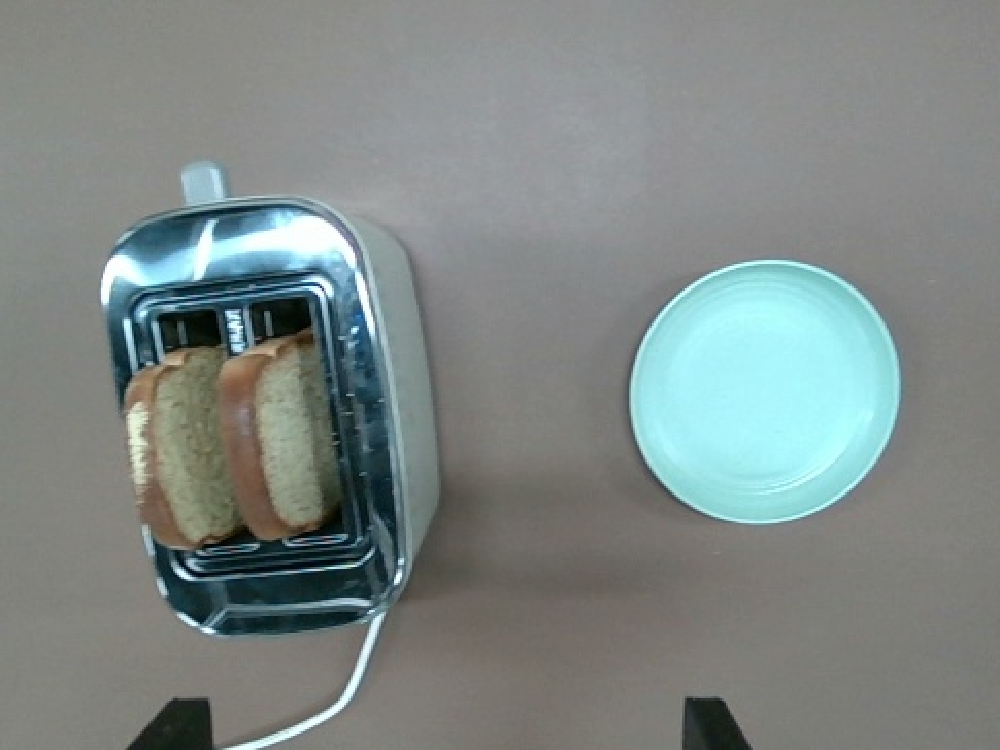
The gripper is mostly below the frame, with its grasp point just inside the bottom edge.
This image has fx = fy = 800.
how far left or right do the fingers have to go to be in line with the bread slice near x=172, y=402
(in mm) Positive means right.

-163

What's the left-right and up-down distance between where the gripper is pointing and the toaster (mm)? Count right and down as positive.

-138, -115

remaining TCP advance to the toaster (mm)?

278

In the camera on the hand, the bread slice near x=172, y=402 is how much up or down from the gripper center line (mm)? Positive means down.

-45

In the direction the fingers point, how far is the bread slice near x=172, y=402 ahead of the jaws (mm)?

258

